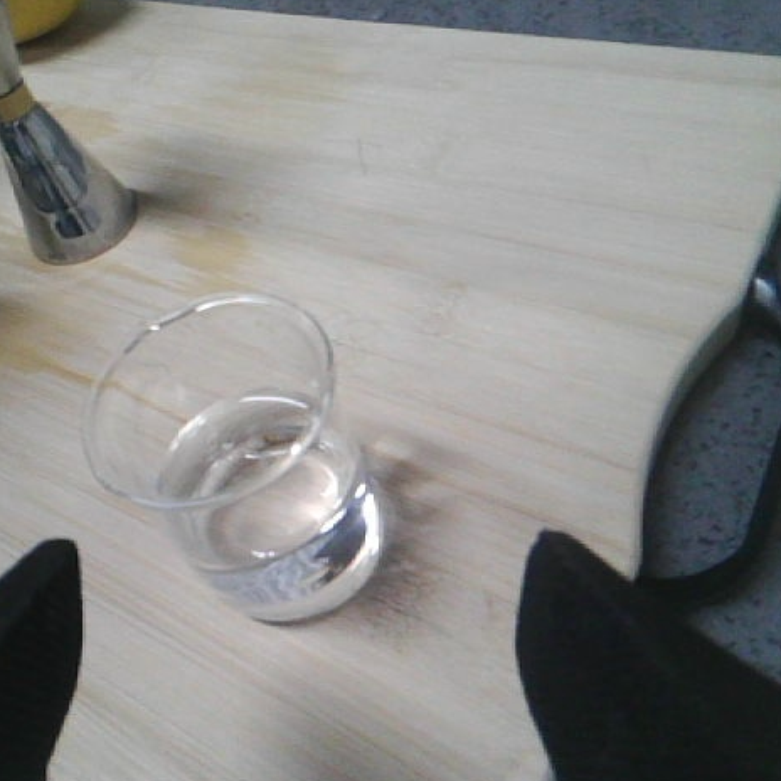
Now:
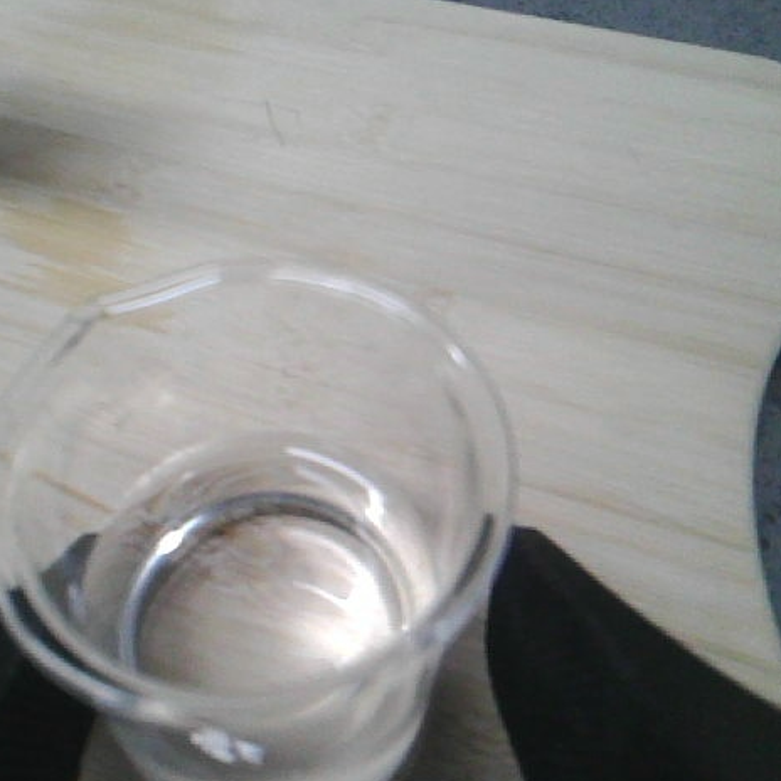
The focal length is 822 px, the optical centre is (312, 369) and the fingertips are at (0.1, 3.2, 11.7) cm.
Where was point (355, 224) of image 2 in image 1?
[407, 234]
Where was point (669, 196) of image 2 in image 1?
[666, 197]
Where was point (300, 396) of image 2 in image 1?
[344, 358]
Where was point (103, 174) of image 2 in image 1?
[237, 206]
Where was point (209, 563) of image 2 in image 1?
[260, 458]
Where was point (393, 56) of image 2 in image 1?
[463, 90]
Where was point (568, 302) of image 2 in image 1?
[553, 289]
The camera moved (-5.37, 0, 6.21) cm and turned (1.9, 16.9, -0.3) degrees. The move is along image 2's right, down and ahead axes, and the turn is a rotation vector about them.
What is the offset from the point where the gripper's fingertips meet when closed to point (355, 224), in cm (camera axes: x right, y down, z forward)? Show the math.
Same point in image 1: (407, 234)
Lens distortion: small
With the camera's turn undone = (407, 234) rotated by (-1.9, -16.9, 0.3) degrees = (163, 261)
Parallax in x = 163 − 355 = -192 px
Pixels from centre = 163 − 312 = -149 px
Depth = (focal length × move right − pixels from centre × move ahead) ÷ parallax = (822 × (-5.37) − (-149) × 6.21) ÷ (-192) = (-4414.14 − (-925.29)) ÷ (-192) = -3488.85 ÷ (-192) = 18.2 cm
Right of the camera = (x − centre x) × depth ÷ focal length = (355 − 312) × 18.2 ÷ 822 = 1.0 cm
Down from the camera = (y − centre y) × depth ÷ focal length = (224 − 369) × 18.2 ÷ 822 = -3.2 cm
From the fingertips = (right, down, depth) − fingertips = (1.0, -3.2, 18.2) − (0.1, 3.2, 11.7) = (0.9, -6.4, 6.5) cm
Between the fingers? no
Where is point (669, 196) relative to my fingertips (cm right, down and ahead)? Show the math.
Same point in image 1: (666, 197)
Lens distortion: small
With the camera's turn undone = (666, 197) rotated by (-1.9, -16.9, 0.3) degrees = (404, 238)
Parallax in x = 404 − 669 = -265 px
Pixels from centre = 404 − 312 = 92 px
Depth = (focal length × move right − pixels from centre × move ahead) ÷ parallax = (822 × (-5.37) − 92 × 6.21) ÷ (-265) = (-4414.14 − 571.32) ÷ (-265) = -4985.46 ÷ (-265) = 18.8 cm
Right of the camera = (x − centre x) × depth ÷ focal length = (669 − 312) × 18.8 ÷ 822 = 8.2 cm
Down from the camera = (y − centre y) × depth ÷ focal length = (196 − 369) × 18.8 ÷ 822 = -4.0 cm
From the fingertips = (right, down, depth) − fingertips = (8.2, -4.0, 18.8) − (0.1, 3.2, 11.7) = (8.1, -7.2, 7.1) cm
Between the fingers? no
